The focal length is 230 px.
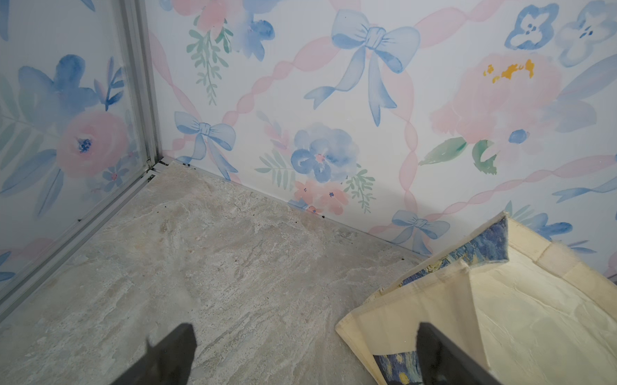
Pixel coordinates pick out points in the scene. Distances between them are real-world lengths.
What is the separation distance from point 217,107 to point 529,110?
0.594 metres

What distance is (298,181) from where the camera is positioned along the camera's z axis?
57.8cm

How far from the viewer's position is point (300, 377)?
351 mm

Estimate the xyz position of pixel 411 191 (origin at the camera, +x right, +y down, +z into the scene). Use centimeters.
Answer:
(24.3, -0.1, 55.1)

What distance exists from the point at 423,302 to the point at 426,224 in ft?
1.285

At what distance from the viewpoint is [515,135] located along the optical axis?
0.447 meters

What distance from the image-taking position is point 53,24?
31.5cm

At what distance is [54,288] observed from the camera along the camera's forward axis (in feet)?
1.082

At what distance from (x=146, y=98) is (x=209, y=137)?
0.443 ft

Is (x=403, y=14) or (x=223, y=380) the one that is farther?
(x=403, y=14)

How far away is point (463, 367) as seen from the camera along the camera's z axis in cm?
6.7

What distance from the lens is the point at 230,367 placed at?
33.2 centimetres

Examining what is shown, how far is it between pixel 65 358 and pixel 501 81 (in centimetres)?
74.6

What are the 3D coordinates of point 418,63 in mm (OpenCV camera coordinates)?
(187, -205, 404)

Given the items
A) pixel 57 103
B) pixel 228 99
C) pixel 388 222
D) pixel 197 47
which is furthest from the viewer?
pixel 388 222

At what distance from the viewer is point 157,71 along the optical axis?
1.557ft

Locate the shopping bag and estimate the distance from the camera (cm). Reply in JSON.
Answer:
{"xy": [519, 330], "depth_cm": 35.6}

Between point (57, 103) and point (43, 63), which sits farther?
point (57, 103)
